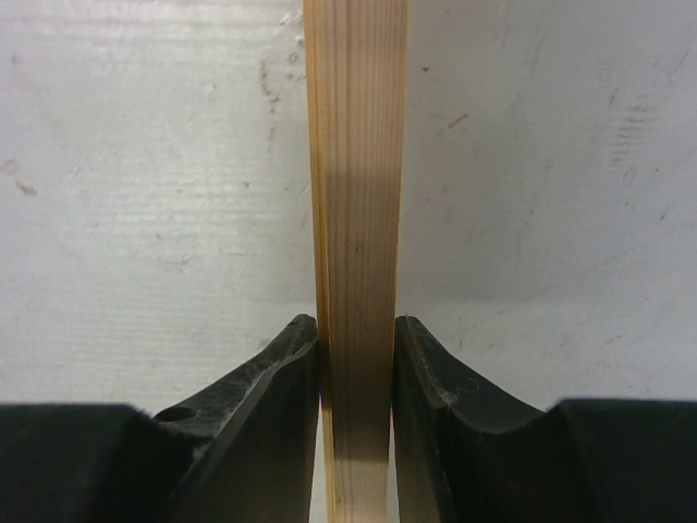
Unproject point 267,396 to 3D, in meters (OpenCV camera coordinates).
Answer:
(-0.013, 0.022, 0.079)

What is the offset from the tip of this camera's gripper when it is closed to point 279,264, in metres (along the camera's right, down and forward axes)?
(-0.024, -0.017, 0.006)

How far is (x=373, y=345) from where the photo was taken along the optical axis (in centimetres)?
10.6

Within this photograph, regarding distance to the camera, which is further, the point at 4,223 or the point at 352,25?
the point at 4,223

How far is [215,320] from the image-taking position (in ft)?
0.54

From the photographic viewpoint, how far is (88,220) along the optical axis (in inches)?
5.78

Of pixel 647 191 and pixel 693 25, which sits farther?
pixel 647 191

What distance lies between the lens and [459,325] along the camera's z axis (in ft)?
0.55

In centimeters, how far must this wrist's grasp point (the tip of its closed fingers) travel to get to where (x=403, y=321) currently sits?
2.7

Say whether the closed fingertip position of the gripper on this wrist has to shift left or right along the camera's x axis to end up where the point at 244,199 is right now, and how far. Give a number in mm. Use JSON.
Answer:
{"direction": "left", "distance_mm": 33}

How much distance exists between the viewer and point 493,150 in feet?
0.45

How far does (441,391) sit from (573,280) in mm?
101

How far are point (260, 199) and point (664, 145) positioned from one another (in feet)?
0.40

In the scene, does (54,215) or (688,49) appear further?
(54,215)

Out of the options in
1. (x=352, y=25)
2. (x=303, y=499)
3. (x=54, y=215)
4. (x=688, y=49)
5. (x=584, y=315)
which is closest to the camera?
(x=352, y=25)

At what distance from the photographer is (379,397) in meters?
0.11

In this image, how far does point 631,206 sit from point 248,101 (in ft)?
0.40

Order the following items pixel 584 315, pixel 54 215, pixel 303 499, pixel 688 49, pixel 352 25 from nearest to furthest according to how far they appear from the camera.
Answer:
pixel 352 25 < pixel 303 499 < pixel 688 49 < pixel 54 215 < pixel 584 315

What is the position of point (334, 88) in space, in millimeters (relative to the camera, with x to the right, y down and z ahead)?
(-2, -29, 80)

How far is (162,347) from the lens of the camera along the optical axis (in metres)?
0.17

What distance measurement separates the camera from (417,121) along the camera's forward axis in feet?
0.44

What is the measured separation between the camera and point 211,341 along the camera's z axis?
0.558 ft

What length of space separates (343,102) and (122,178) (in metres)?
0.09

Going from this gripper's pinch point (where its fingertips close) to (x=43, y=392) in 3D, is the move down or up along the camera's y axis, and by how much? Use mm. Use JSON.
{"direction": "down", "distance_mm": 32}

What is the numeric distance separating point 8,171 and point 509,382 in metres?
0.18

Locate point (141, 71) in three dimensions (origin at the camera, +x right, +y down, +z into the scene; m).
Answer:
(-0.055, -0.050, 0.126)

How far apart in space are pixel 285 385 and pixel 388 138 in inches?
1.91
